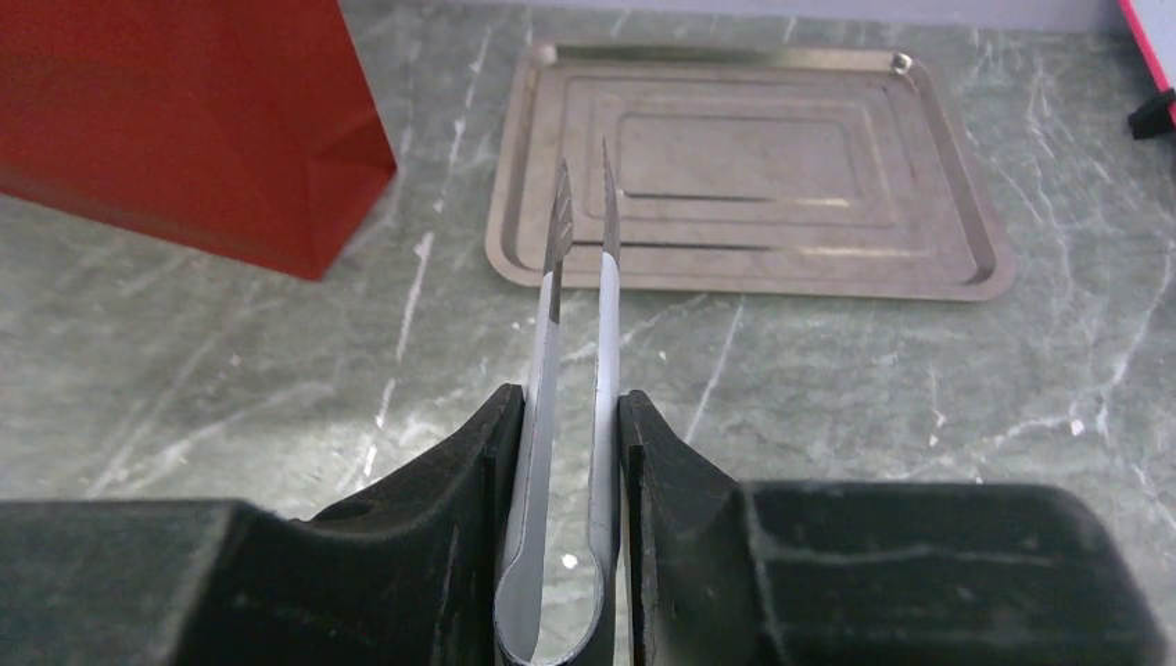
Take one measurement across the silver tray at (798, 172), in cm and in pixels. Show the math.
Actual size ≈ 34.8 cm
Edge pixels: (499, 160), (979, 177)
Size in pixels = √((979 − 499)² + (177 − 160)²) = 480 px
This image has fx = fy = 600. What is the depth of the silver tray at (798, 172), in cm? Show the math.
Distance from the camera = focal length × actual size ÷ size in pixels = 600 × 34.8 ÷ 480 = 43.5 cm
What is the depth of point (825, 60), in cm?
51.2
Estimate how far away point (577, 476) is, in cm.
33.1
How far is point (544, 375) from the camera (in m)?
0.152
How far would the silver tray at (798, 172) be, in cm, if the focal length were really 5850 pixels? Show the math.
Distance from the camera = focal length × actual size ÷ size in pixels = 5850 × 34.8 ÷ 480 = 424.1 cm
